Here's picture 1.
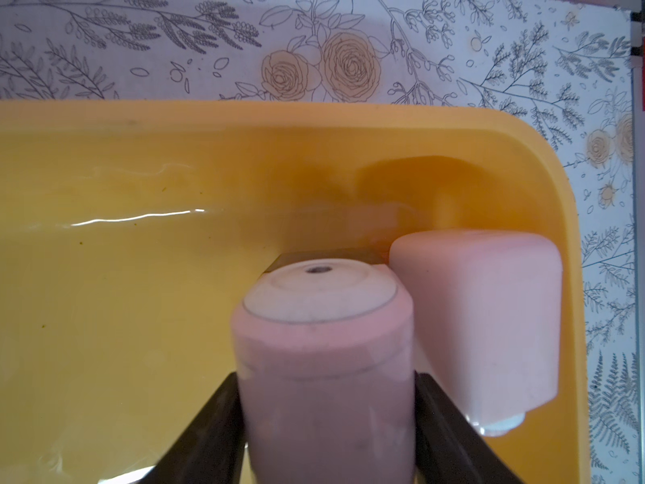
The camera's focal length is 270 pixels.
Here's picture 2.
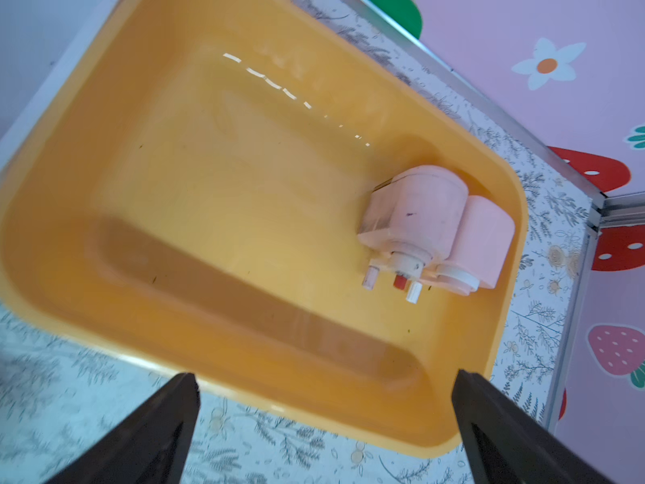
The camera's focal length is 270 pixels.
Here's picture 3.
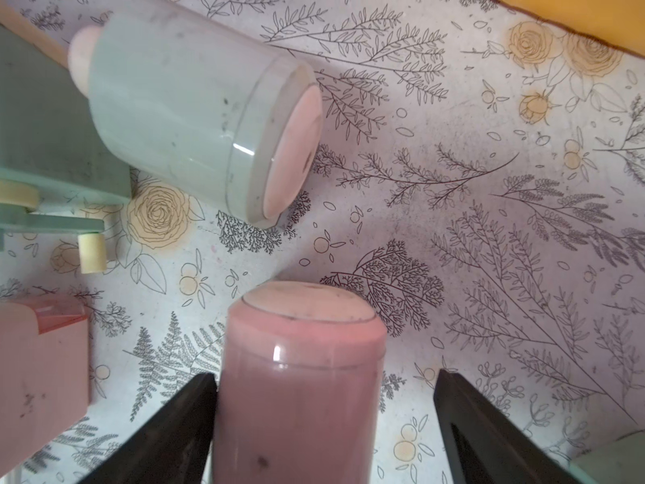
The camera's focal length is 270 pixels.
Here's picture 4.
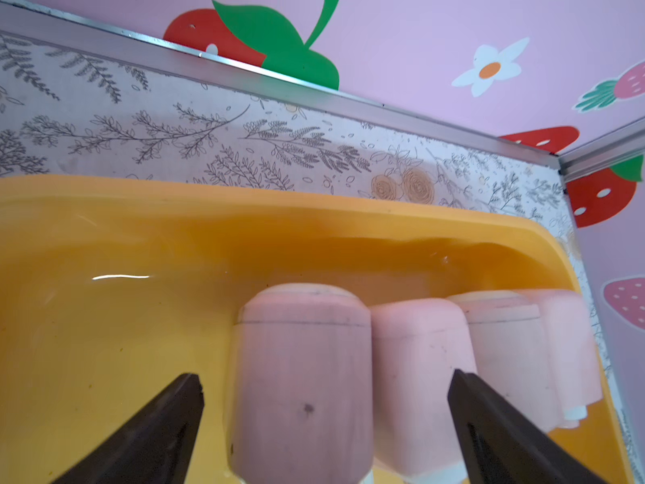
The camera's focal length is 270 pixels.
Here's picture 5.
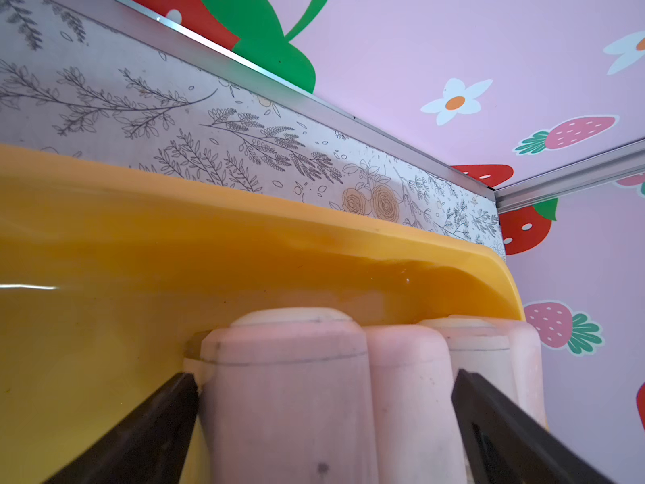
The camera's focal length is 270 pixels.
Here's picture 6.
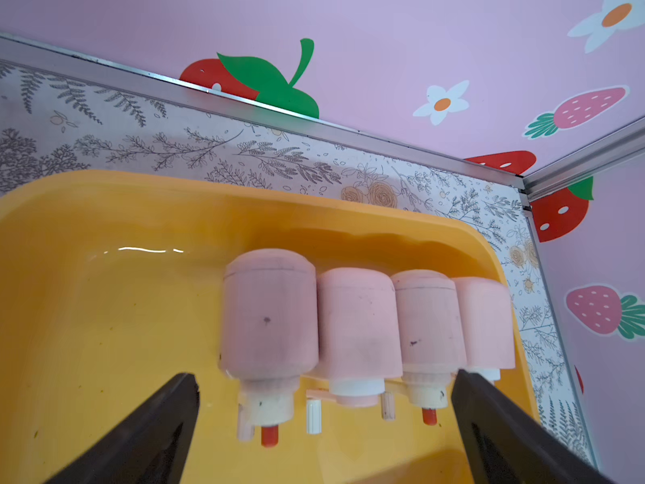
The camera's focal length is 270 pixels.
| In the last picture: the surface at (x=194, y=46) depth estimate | 24.3 centimeters |
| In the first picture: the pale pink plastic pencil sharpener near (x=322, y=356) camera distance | 6.4 centimeters |
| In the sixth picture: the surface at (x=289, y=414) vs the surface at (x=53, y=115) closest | the surface at (x=289, y=414) |
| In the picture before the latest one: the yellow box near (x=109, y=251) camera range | 10.8 centimeters |
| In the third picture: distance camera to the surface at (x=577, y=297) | 16.5 centimeters |
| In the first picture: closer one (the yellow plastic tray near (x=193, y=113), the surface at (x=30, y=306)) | the yellow plastic tray near (x=193, y=113) |
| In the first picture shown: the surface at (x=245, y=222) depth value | 14.9 centimeters |
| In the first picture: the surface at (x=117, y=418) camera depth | 13.9 centimeters |
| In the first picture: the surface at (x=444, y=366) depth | 10.6 centimeters |
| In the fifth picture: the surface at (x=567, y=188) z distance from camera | 41.2 centimeters |
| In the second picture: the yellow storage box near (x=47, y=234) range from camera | 17.4 centimeters |
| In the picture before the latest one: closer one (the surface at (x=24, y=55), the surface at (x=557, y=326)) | the surface at (x=24, y=55) |
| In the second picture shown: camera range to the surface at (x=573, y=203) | 38.1 centimeters |
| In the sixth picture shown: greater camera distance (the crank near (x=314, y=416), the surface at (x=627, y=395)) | the surface at (x=627, y=395) |
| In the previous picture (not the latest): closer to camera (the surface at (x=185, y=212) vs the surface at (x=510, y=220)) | the surface at (x=185, y=212) |
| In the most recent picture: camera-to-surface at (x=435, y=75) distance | 28.4 centimeters |
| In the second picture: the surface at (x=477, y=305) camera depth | 26.5 centimeters |
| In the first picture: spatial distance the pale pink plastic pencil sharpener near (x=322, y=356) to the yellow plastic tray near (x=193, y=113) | 7.2 centimeters |
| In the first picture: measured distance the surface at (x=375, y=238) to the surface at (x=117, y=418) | 16.4 centimeters |
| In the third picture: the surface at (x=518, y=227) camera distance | 16.6 centimeters |
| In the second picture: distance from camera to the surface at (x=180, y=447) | 8.8 centimeters |
